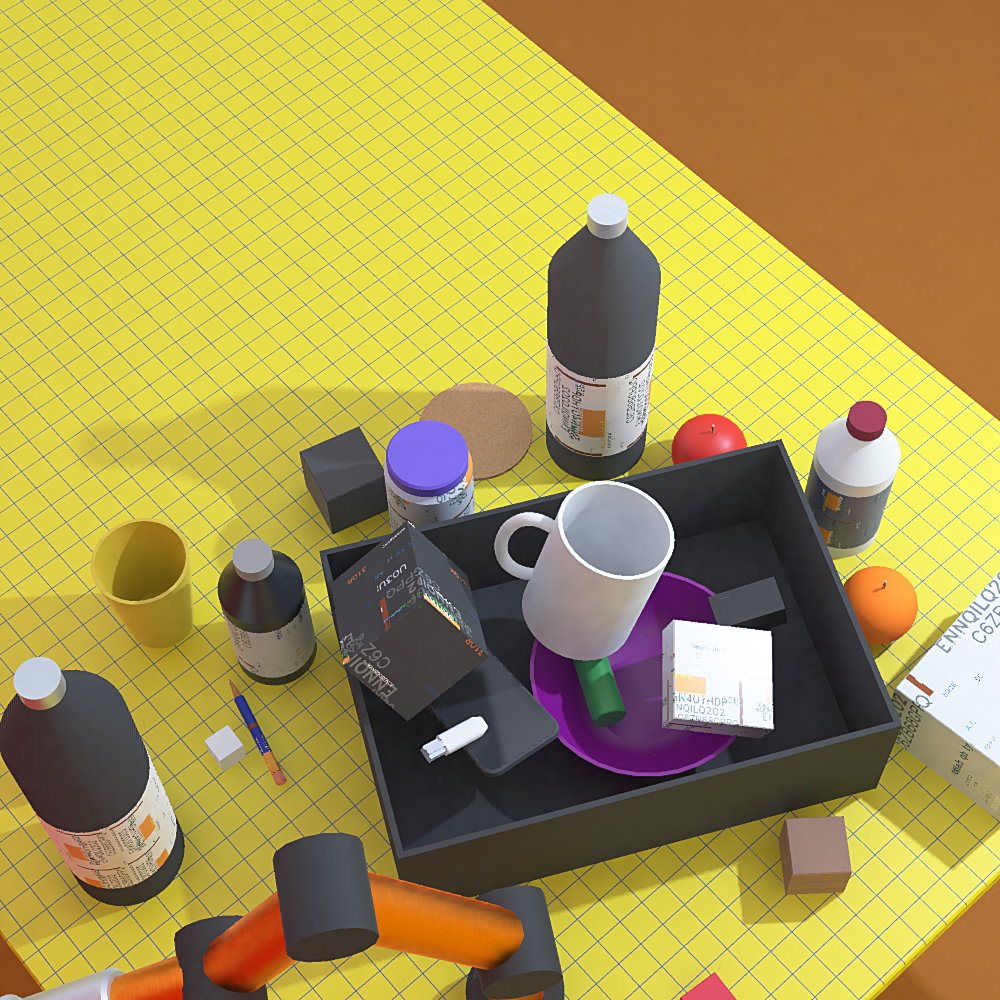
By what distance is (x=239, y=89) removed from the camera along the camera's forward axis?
6.105 feet

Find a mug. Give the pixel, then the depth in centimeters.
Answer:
(582, 593), 137.9 centimeters

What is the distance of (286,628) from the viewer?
57.00 inches

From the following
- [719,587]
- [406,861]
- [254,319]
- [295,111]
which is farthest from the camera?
[295,111]

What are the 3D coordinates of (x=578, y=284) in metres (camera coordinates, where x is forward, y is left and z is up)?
(1.410, -0.059, 0.163)

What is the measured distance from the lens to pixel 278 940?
112.5 cm

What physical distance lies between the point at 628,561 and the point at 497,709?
0.510 ft

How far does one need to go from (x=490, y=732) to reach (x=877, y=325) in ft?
1.839

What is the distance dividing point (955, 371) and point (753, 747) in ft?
3.604

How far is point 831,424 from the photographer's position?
1.499 metres

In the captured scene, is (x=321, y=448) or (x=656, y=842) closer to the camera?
(x=656, y=842)

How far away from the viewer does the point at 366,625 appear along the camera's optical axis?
1.351 m

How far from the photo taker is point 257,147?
71.69 inches

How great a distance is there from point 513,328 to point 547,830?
0.532 metres

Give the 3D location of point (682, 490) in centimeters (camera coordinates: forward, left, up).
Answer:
(151.2, -14.8, 0.8)

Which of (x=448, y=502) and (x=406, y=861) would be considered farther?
(x=448, y=502)

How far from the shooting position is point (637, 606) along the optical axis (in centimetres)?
140.3

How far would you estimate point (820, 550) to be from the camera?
1446mm
